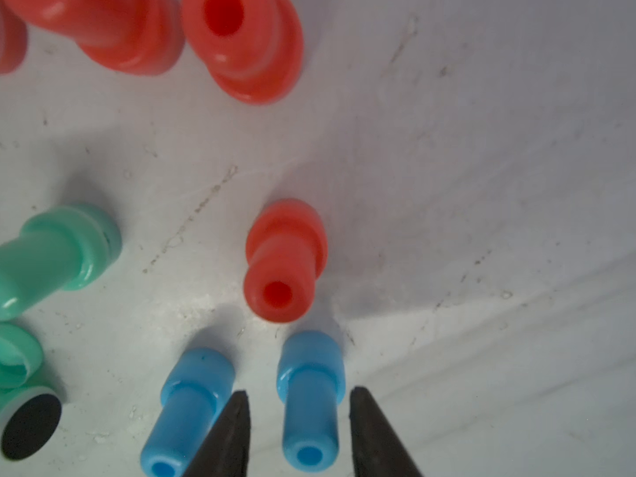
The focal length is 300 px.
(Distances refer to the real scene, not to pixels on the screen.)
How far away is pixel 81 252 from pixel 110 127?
0.129 feet

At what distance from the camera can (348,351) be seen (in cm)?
12.4

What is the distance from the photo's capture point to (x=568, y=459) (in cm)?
14.5

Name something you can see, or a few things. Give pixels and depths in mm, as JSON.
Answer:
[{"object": "blue stamp", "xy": [192, 413], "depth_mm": 103}, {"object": "uncapped green stamp", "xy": [13, 420], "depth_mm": 111}, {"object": "green cap", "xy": [4, 354], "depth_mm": 120}, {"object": "upright green stamp", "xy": [36, 263], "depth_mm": 78}]

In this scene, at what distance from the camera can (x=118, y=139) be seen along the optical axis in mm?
94

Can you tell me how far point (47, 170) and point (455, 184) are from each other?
14.1 cm

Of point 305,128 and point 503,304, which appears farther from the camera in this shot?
point 503,304

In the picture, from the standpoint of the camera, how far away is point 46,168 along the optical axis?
97mm

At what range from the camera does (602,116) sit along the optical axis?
0.095 m

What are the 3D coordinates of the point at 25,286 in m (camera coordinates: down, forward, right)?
(0.012, 0.074, -0.079)

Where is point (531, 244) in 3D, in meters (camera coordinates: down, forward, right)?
(0.002, 0.109, 0.075)

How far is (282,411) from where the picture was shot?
0.136 m

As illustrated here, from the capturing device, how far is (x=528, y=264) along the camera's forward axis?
11.2 cm

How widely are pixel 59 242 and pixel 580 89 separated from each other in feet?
0.533

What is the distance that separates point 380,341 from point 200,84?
0.358ft

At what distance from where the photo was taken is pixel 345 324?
0.120m

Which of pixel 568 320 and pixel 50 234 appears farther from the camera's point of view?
pixel 568 320
